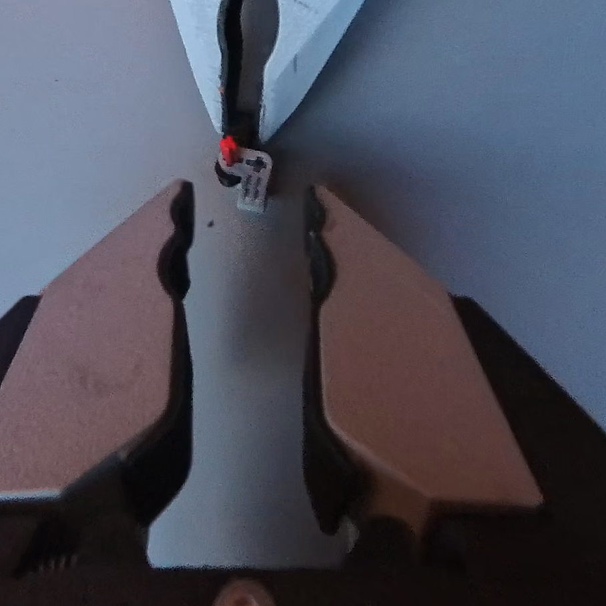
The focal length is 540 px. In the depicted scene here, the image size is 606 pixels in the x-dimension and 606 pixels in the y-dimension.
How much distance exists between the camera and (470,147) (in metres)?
0.173

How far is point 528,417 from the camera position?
0.259 feet

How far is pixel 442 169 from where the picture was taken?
0.172 meters

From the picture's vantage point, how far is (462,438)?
0.247 ft

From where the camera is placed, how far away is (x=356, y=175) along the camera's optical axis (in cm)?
16.8

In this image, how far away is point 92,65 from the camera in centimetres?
15.9

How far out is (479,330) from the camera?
0.301 ft

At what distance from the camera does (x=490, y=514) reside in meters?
0.068

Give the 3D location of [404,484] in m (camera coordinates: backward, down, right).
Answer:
(-0.070, 0.021, 0.012)

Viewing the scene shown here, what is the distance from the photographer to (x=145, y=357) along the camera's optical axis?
82 mm
